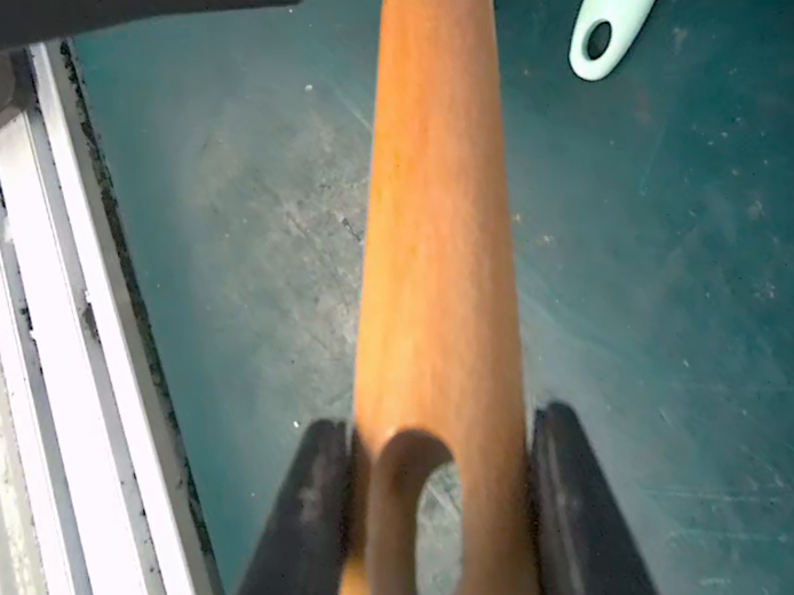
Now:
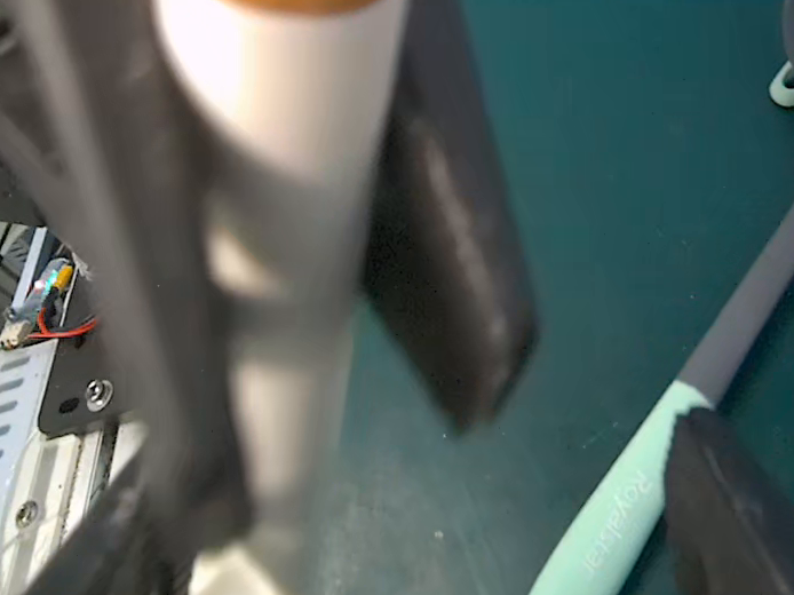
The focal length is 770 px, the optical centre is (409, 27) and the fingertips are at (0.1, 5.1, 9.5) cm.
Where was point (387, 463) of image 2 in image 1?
[248, 53]
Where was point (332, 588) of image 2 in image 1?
[229, 168]
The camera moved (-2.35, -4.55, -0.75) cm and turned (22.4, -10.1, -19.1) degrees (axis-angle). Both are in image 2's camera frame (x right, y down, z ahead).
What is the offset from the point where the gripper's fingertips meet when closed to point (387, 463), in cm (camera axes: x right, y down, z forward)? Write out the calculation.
Match in image 1: (248, 53)
Lens distortion: small, but non-square pixels can throw off triangulation
Depth by eye ≈ 30.7 cm
Right of the camera ≈ -0.9 cm
Down from the camera ≈ 16.3 cm
From the fingertips = (right, down, depth) - fingertips = (-0.9, 16.3, 30.7) - (0.1, 5.1, 9.5) = (-1.0, 11.2, 21.2) cm
Between the fingers? no
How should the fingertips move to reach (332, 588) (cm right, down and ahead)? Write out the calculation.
Match in image 1: (229, 168)
Lens distortion: small, but non-square pixels can throw off triangulation
Depth by eye ≈ 28.3 cm
Right of the camera ≈ -2.8 cm
Down from the camera ≈ 19.3 cm
From the fingertips = (right, down, depth) - fingertips = (-2.8, 19.3, 28.3) - (0.1, 5.1, 9.5) = (-2.9, 14.2, 18.8) cm
Between the fingers? no
